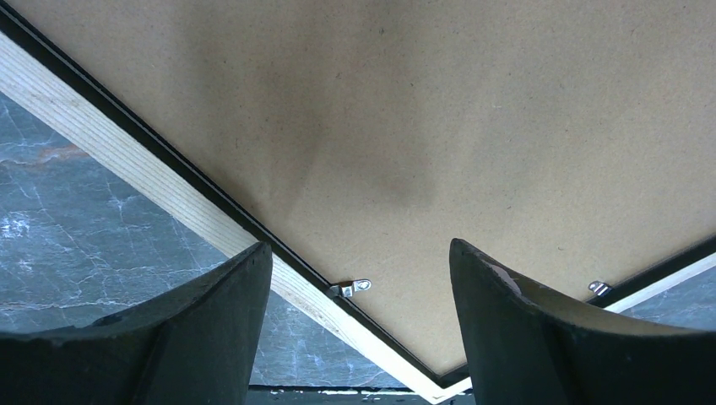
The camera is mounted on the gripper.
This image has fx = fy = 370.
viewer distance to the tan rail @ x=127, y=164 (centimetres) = 12.2
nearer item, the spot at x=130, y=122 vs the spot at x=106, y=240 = spot at x=130, y=122
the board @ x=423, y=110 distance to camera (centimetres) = 14.0
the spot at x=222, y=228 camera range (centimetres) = 14.6
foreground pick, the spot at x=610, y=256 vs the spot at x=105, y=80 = spot at x=105, y=80
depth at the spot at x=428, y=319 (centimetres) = 21.5
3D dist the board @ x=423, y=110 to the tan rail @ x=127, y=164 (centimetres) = 10.6
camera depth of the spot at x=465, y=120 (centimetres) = 14.5
